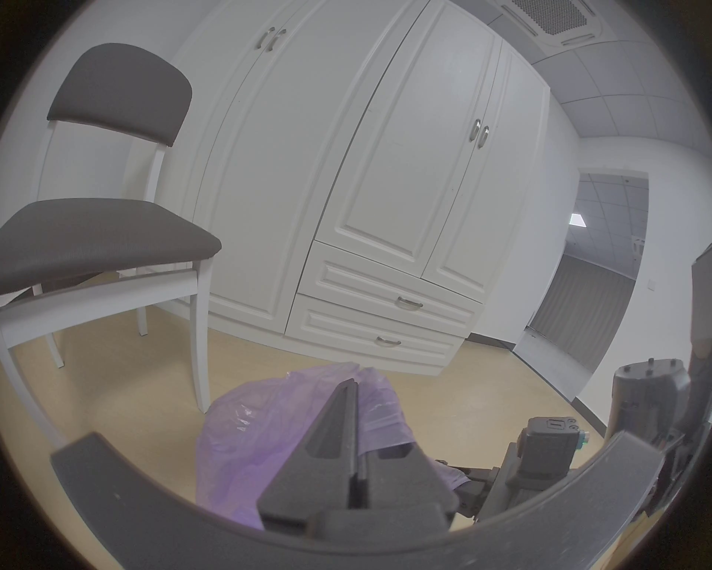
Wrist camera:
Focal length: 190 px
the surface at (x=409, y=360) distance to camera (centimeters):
82.4
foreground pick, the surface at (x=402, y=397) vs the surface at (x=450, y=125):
surface at (x=450, y=125)
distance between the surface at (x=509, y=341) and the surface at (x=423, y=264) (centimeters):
204.9
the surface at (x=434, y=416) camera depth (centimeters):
63.6
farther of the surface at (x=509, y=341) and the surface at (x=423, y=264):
surface at (x=509, y=341)
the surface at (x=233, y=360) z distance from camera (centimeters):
55.4
